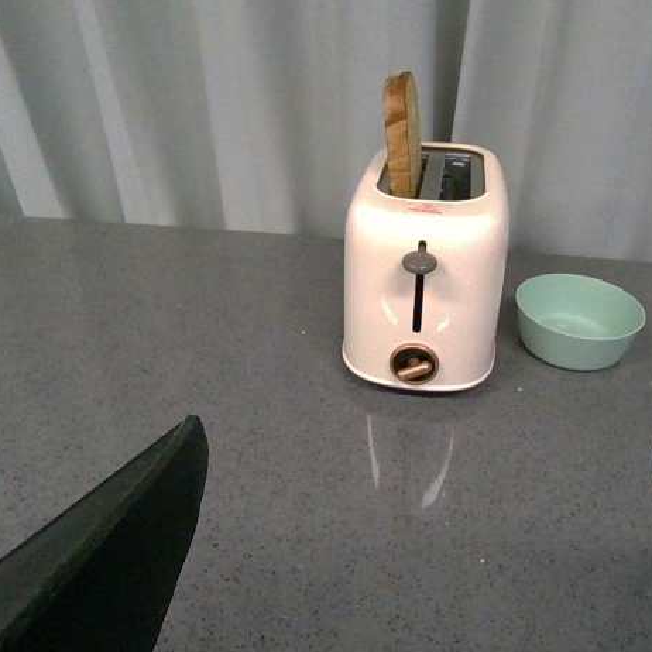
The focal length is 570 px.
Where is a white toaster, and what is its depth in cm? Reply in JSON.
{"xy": [425, 256], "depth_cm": 39.0}
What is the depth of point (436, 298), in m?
0.42
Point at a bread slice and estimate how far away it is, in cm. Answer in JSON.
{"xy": [400, 91], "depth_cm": 44.2}
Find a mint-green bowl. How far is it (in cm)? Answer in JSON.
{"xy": [579, 321], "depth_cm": 58.8}
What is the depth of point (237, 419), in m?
0.46
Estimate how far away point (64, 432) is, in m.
0.44
